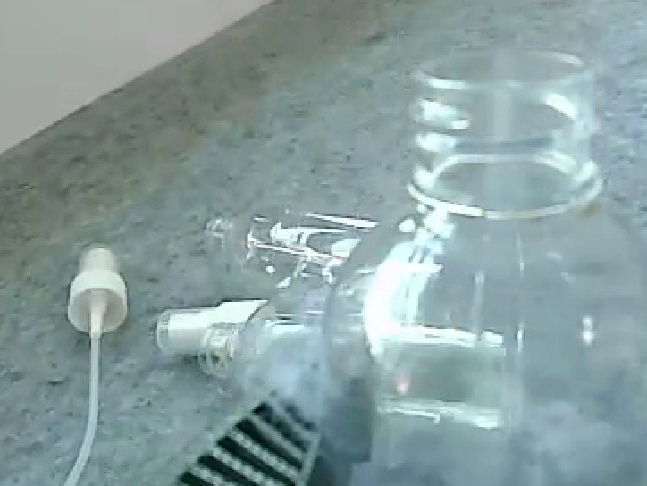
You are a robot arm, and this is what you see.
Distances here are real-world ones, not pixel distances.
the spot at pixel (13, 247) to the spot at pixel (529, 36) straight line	310 millimetres
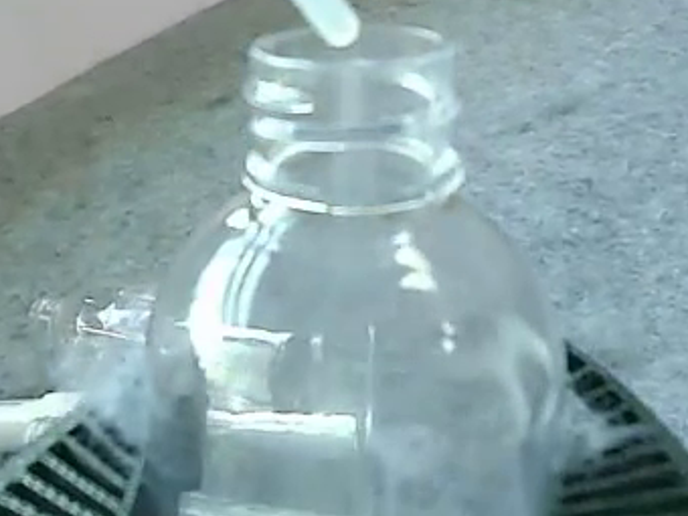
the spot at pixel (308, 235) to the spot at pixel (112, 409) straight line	34 millimetres
